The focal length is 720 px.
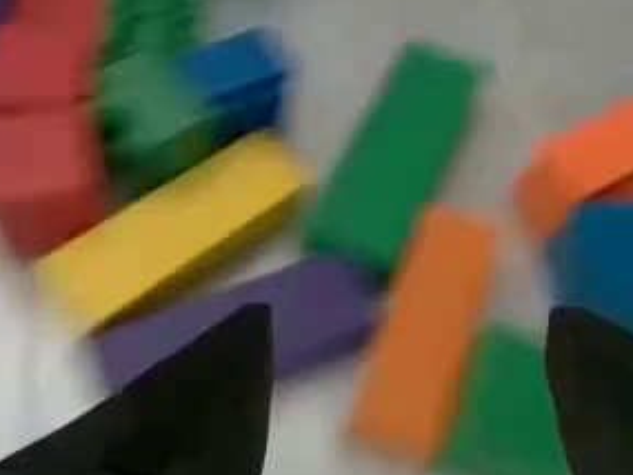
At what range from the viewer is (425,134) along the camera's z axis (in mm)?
229

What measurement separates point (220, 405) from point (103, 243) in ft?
0.407

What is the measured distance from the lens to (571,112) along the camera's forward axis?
0.267 m

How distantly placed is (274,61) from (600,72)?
142mm

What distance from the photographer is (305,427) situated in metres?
0.192

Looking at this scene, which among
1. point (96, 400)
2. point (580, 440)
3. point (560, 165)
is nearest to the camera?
point (580, 440)

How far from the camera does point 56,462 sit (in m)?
0.063

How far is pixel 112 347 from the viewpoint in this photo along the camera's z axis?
0.589 ft

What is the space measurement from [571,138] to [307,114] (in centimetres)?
8.7

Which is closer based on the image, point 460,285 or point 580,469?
point 580,469

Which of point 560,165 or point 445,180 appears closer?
point 560,165

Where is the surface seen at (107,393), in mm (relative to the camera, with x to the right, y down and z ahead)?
(-50, 37, 174)

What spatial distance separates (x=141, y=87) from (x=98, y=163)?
0.97 inches

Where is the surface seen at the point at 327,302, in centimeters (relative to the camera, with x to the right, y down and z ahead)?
(0.3, 1.7, 19.4)

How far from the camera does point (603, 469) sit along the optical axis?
3.39 inches

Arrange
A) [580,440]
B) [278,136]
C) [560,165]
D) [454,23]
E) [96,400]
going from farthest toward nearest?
[454,23], [278,136], [560,165], [96,400], [580,440]

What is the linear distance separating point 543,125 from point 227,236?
130mm

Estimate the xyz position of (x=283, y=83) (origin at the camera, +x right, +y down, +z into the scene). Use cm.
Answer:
(-1.0, -4.6, 21.5)

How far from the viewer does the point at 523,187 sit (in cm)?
22.7

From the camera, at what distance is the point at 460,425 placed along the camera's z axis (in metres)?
0.174

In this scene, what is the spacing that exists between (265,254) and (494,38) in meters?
0.136

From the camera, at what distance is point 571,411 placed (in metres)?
0.094

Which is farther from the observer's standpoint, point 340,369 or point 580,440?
point 340,369
